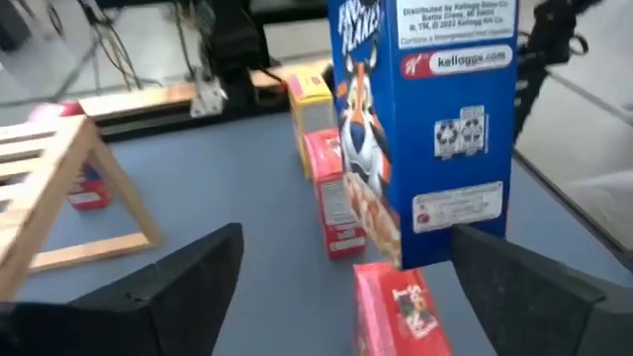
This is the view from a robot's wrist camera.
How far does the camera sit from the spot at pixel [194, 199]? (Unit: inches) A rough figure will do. 17 inches
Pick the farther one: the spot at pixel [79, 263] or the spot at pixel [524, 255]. the spot at pixel [79, 263]
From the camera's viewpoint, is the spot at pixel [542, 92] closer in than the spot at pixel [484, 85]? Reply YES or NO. NO
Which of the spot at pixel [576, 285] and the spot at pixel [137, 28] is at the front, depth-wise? the spot at pixel [576, 285]
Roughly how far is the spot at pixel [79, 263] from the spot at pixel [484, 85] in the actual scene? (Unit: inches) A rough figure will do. 17 inches
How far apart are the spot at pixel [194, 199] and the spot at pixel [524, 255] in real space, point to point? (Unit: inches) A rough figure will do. 16 inches
